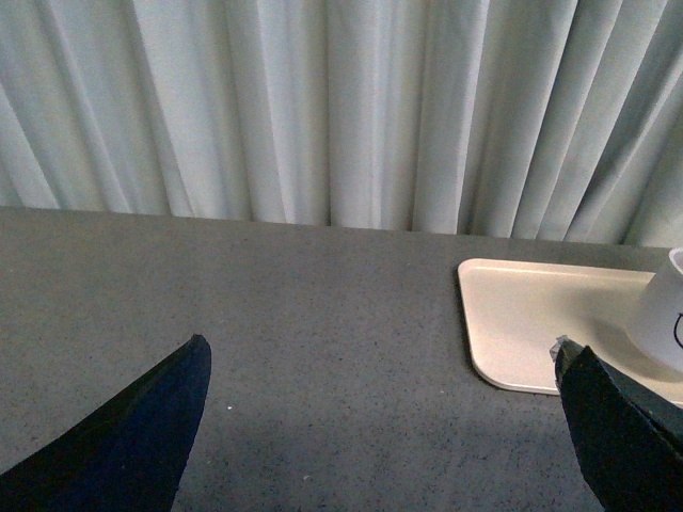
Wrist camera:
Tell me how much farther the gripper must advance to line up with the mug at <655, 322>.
220 mm or so.
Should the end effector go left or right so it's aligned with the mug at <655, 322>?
Going by the photo, right.
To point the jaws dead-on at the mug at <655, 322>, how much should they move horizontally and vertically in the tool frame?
Move 272 mm right and 165 mm down.
